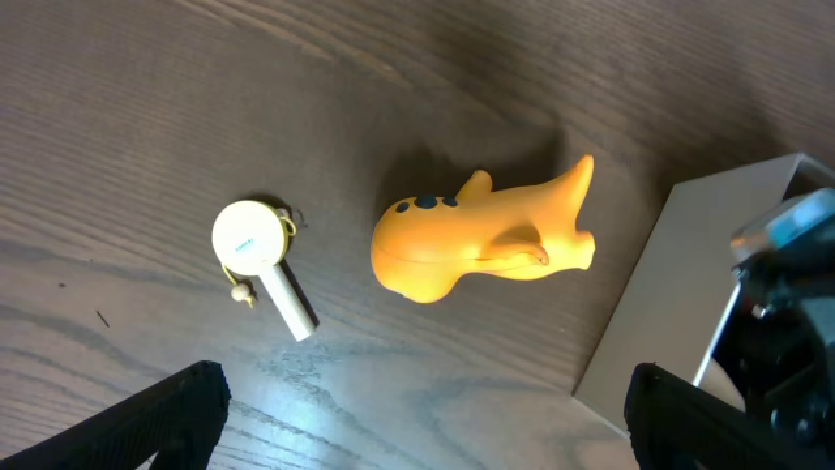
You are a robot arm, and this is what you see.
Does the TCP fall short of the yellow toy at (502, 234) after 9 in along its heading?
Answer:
No
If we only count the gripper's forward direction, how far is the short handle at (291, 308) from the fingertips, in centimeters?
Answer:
16.4 cm forward.
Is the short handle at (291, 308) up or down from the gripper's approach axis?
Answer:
Move down.
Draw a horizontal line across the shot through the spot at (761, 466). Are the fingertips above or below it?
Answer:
The fingertips appear above the spot at (761, 466) in the shot.
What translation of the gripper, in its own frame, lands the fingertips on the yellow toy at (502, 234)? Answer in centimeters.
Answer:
Move 4.8 cm to the right, 3.6 cm down and 15.3 cm forward.
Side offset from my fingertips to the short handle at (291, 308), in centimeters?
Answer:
Roughly 8.7 cm to the left.
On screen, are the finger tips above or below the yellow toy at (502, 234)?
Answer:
In the picture, the finger tips are below the yellow toy at (502, 234).
